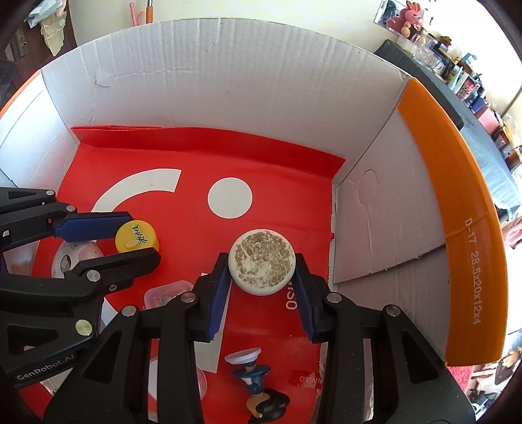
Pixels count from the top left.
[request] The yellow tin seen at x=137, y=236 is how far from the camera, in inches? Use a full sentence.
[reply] The yellow tin seen at x=137, y=236 appears at a camera distance of 4.4 in.
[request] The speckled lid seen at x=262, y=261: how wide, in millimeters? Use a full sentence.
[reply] Side to side, the width of the speckled lid seen at x=262, y=261 is about 34 mm.
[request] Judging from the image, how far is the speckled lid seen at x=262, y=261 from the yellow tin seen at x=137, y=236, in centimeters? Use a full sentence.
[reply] Going straight from the speckled lid seen at x=262, y=261 to the yellow tin seen at x=137, y=236 covers 8.2 cm.
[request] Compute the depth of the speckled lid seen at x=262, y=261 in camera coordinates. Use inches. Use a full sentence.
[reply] The camera sees the speckled lid seen at x=262, y=261 at a depth of 3.9 in.
